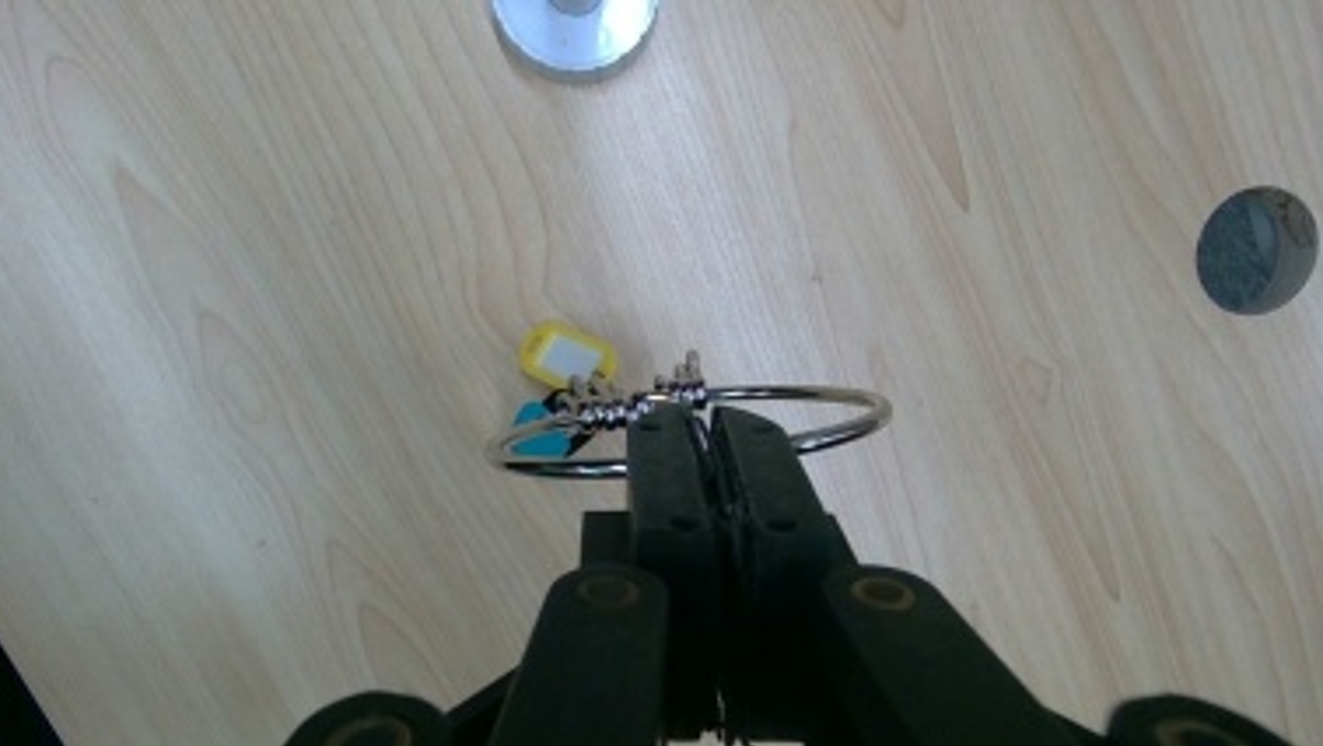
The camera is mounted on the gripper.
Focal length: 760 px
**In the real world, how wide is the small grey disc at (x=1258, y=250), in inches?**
Approximately 1.9 in

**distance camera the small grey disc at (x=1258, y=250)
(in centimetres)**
Approximately 30.7 cm

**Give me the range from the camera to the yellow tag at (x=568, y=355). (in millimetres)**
Approximately 290 mm

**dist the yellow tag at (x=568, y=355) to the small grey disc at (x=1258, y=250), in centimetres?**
Approximately 28.3 cm

